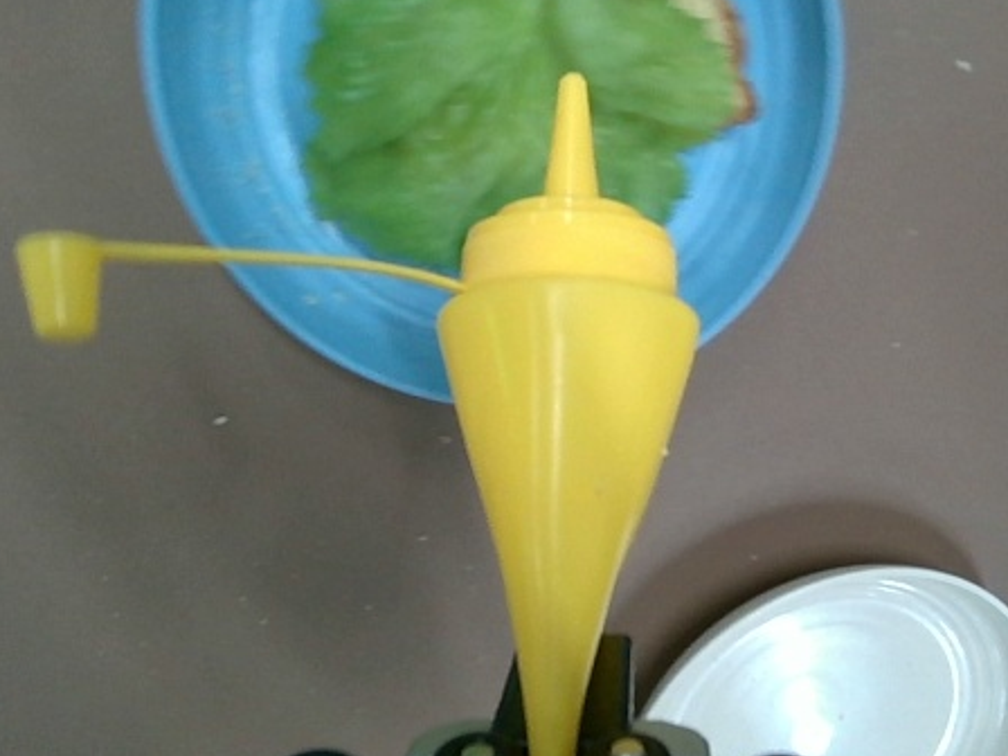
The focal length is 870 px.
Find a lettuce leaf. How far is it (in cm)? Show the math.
Pixel: (457, 19)
Endpoints: (311, 49), (730, 49)
Span in the image = 730 − 311 = 419 px
Real span ≈ 11.4 cm
Distance from the camera = focal length × real span / span in the image = 870 × 11.4 / 419 = 23.7 cm
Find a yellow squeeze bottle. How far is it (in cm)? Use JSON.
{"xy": [568, 336], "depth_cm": 13.1}
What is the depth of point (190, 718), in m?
0.32
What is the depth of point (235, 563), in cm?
30.7
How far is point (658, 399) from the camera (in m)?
0.14
